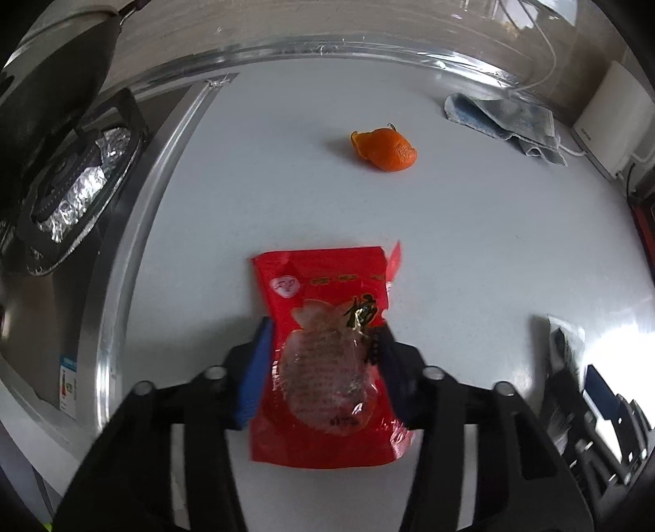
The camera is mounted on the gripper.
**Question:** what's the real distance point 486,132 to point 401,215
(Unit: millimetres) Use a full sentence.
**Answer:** The actual distance between point 486,132 and point 401,215 is close to 182 millimetres.

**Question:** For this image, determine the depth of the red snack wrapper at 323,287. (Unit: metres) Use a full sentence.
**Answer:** Measured from the camera, the red snack wrapper at 323,287 is 0.128 metres away.

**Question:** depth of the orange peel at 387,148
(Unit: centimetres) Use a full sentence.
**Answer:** From where the picture was taken, the orange peel at 387,148 is about 15.6 centimetres away.

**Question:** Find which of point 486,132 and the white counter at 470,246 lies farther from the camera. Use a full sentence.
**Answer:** Of the pair point 486,132 and the white counter at 470,246, the one farther out is point 486,132.

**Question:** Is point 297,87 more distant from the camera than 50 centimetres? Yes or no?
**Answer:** no

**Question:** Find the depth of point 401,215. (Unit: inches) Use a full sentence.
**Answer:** The distance between the lens and point 401,215 is 6.2 inches.

